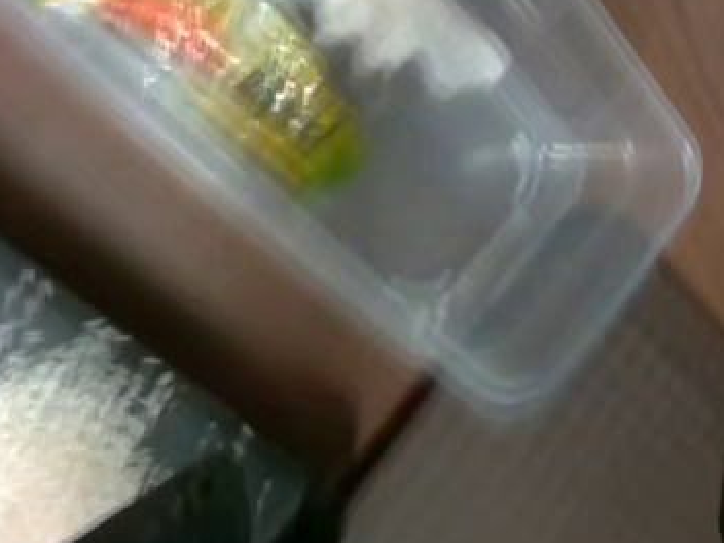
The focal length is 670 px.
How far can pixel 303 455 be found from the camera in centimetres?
33.0

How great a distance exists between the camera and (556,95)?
30.5 centimetres

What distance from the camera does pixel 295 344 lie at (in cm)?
32.1

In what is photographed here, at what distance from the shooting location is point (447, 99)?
31.9cm

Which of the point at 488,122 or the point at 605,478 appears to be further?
the point at 605,478

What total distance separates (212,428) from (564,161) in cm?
21.3

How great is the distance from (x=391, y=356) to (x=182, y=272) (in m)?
0.10

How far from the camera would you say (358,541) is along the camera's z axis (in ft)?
1.12

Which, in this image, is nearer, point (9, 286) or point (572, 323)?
point (572, 323)

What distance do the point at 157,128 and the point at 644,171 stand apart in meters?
0.21

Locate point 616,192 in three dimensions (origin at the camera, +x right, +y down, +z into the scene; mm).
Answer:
(118, -37, 296)

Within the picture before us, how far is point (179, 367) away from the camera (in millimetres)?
309

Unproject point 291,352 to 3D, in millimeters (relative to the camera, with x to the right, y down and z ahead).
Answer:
(-31, 37, 321)

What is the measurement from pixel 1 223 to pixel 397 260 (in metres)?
0.16

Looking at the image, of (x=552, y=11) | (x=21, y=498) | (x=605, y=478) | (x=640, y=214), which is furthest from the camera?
(x=605, y=478)

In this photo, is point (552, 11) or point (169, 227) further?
point (169, 227)

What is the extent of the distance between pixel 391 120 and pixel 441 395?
0.459ft

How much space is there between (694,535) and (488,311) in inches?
8.98

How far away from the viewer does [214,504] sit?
93 millimetres

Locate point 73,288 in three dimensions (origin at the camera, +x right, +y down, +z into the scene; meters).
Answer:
(-0.115, 0.007, 0.293)

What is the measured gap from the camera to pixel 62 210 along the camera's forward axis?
0.944 feet

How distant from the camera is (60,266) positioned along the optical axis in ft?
0.95

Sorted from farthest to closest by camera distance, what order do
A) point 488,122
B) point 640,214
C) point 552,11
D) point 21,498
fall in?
point 488,122
point 21,498
point 640,214
point 552,11
